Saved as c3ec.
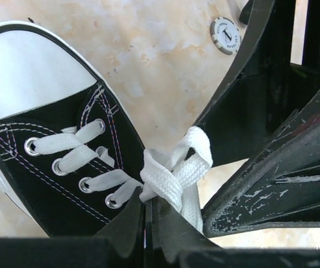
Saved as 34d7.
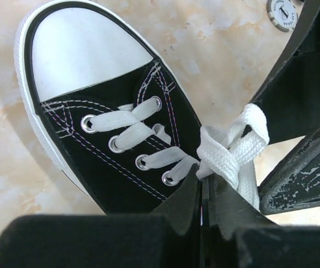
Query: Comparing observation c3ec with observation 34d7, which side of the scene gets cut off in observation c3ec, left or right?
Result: left
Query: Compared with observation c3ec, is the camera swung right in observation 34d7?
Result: no
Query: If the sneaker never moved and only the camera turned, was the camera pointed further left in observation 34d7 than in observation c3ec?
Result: yes
